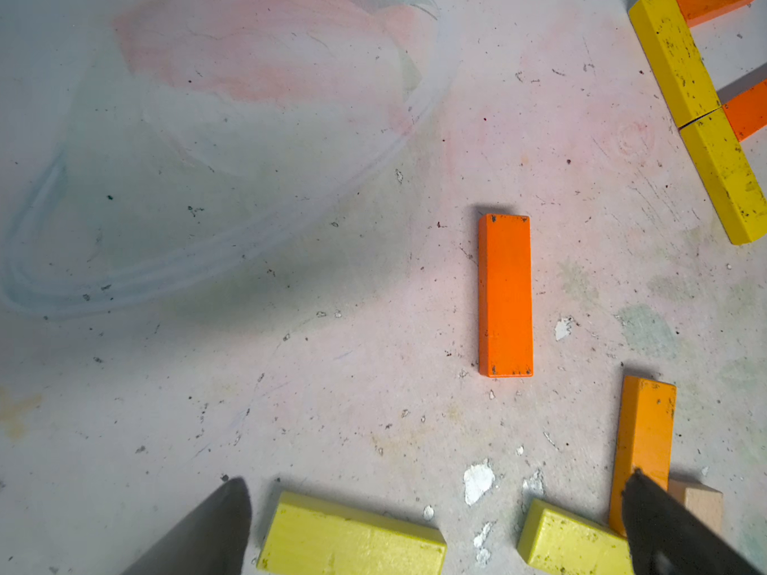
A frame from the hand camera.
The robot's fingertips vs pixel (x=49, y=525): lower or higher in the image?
higher
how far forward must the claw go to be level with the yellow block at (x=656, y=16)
24.6 cm
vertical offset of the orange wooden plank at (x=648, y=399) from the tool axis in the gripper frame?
8.7 cm down
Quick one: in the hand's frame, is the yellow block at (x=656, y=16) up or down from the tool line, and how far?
11.2 cm up
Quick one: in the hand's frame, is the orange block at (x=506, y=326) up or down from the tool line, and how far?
4.0 cm down
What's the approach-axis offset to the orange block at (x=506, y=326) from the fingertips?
11.6 cm
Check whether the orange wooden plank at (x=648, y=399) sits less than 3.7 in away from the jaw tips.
no
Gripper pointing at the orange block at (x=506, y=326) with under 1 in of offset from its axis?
no
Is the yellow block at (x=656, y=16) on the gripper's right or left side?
right
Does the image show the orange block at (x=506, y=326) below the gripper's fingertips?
no
